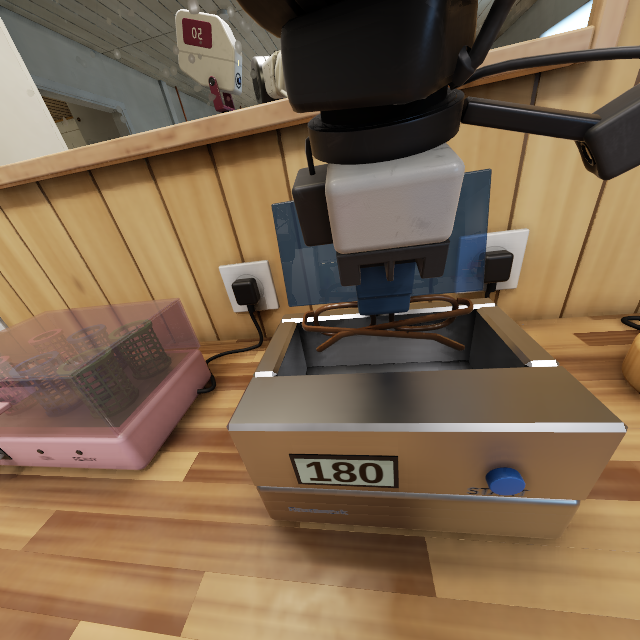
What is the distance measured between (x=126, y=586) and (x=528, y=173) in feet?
1.82

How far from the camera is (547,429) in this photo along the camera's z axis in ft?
0.42

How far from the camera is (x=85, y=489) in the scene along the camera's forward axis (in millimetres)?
262

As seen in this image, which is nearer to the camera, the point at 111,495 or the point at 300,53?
the point at 300,53

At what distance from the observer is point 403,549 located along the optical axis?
7.22 inches

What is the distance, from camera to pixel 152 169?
1.180 feet

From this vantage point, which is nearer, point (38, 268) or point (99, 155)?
point (99, 155)

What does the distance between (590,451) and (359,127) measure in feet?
0.62

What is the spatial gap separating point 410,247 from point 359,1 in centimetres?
8.2

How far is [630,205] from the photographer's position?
314 mm

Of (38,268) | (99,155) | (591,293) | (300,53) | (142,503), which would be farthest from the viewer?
(38,268)

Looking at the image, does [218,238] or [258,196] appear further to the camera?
[218,238]

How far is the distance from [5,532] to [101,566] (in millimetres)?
122

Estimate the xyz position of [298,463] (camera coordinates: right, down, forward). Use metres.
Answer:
(-0.014, 0.091, 0.163)

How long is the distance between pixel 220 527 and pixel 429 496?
0.557 feet

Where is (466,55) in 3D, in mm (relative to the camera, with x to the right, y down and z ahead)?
(52, -93, 91)

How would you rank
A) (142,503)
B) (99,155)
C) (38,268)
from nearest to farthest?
(142,503) → (99,155) → (38,268)

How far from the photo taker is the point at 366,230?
114 mm

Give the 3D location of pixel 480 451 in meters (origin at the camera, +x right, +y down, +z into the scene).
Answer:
(0.087, 0.071, 0.140)

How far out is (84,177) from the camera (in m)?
0.38

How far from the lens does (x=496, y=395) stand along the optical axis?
5.80 inches

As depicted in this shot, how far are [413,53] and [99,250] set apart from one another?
53.2cm

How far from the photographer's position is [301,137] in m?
0.32
